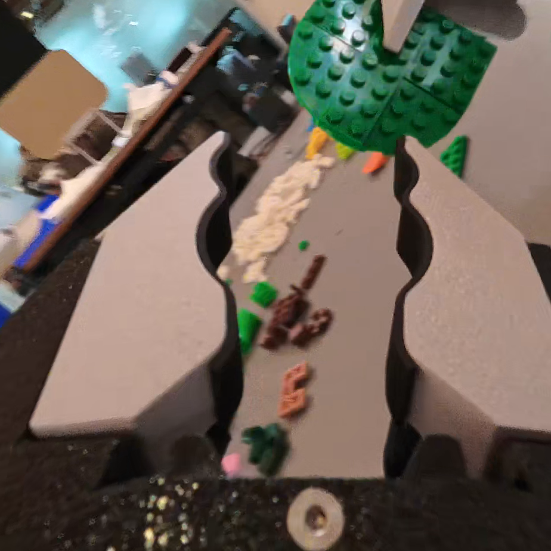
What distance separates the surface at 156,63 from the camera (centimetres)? 381.9 centimeters
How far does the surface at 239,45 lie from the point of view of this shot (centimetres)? 409.3 centimeters
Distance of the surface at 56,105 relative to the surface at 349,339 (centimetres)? 169.2 centimeters
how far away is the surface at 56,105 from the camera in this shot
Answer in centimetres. 161.1 centimeters
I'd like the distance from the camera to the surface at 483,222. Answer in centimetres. 9.4 centimeters
